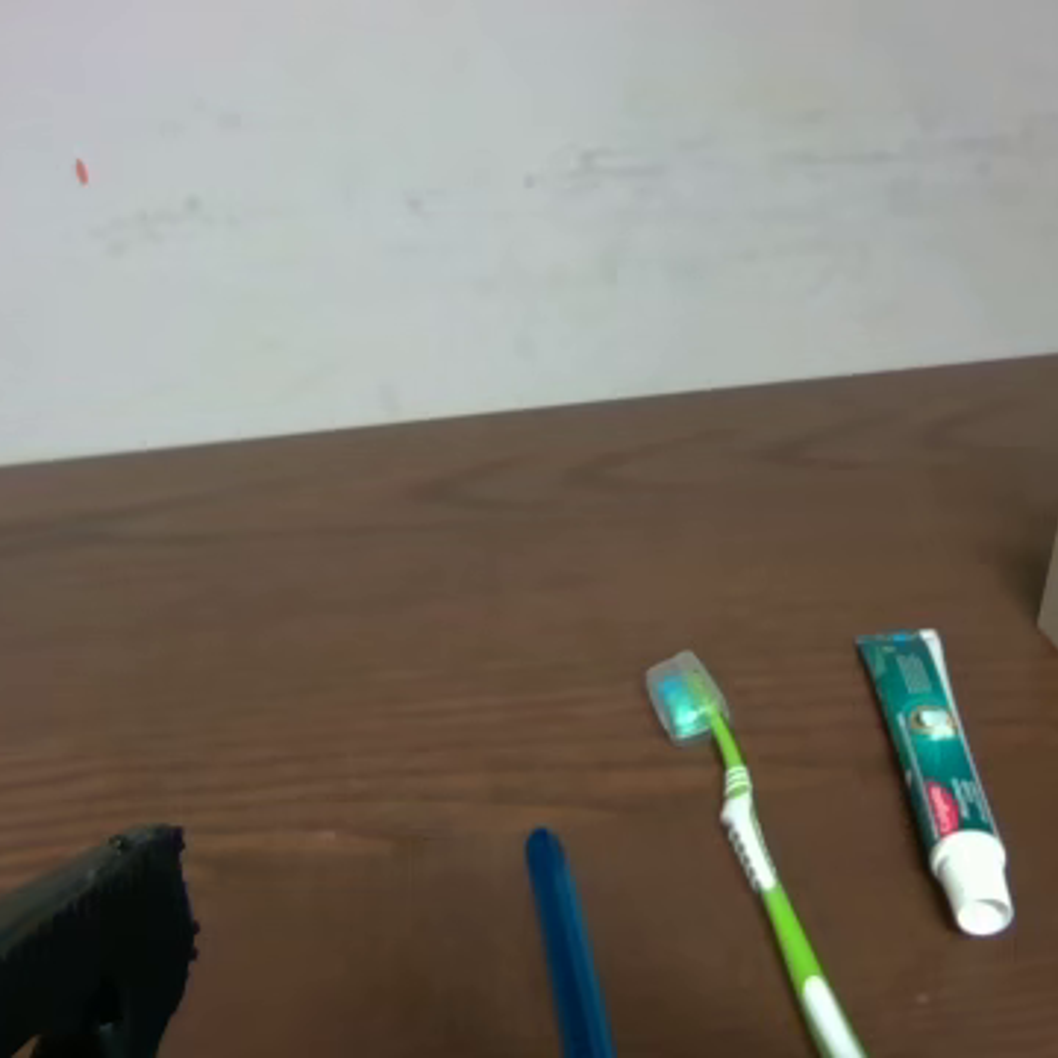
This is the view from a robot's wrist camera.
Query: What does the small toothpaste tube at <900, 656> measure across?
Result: 2.3 cm
